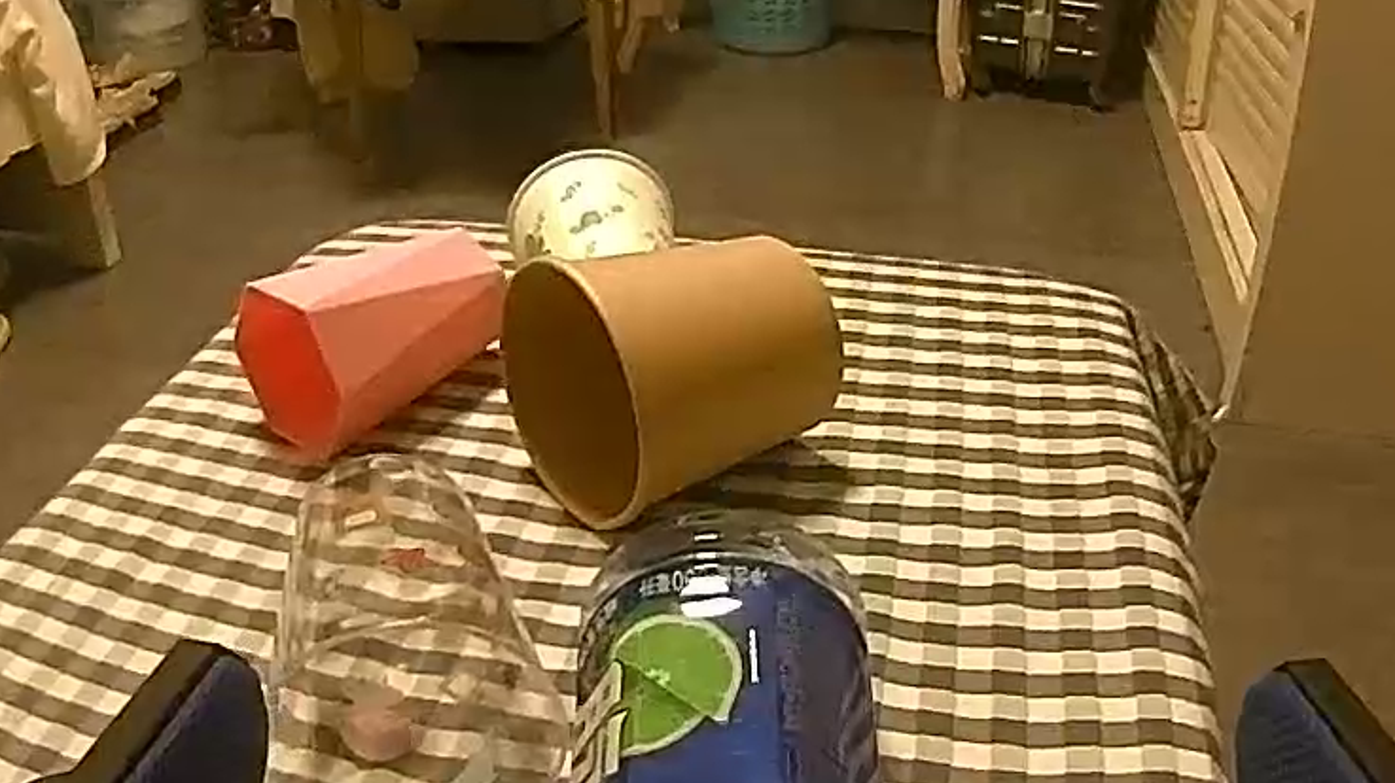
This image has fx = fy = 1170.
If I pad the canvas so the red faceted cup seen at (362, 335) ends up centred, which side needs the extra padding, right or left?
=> left
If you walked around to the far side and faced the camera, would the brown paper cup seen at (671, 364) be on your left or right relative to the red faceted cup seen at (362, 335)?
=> left
